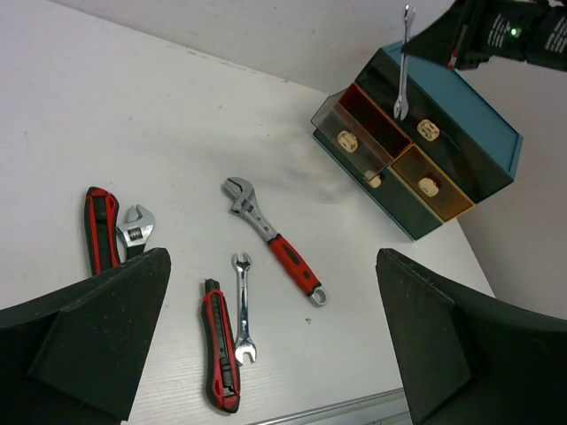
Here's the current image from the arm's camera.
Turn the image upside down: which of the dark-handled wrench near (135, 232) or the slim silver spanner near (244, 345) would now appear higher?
The slim silver spanner
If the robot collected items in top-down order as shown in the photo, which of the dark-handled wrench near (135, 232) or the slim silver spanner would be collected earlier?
The dark-handled wrench
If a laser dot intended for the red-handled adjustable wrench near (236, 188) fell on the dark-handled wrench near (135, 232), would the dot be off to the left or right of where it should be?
Left
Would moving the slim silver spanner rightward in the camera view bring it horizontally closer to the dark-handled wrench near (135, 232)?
No
